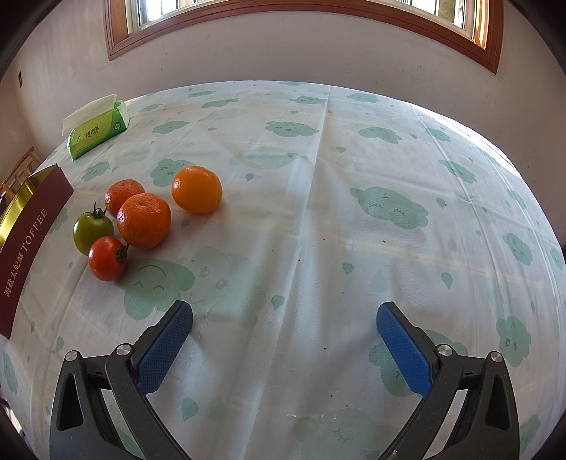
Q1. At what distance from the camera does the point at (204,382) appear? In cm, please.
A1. around 8.9 cm

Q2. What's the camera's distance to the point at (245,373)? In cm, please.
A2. around 9.3 cm

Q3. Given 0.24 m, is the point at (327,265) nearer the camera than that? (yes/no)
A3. yes

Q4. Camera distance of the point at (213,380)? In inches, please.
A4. around 3.5 in

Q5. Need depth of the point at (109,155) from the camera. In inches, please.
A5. around 9.3 in

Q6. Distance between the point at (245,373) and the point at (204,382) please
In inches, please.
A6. around 0.9 in

